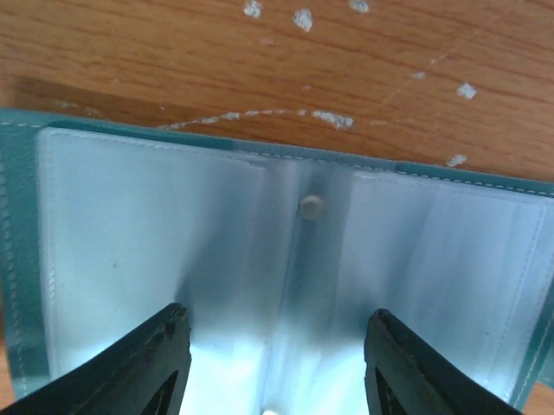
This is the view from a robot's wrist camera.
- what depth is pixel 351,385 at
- 0.10 meters.
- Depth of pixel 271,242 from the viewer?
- 0.09 meters.
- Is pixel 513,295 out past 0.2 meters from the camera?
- No.
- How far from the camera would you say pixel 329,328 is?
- 0.10 meters.
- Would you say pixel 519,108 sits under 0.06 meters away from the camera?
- No.
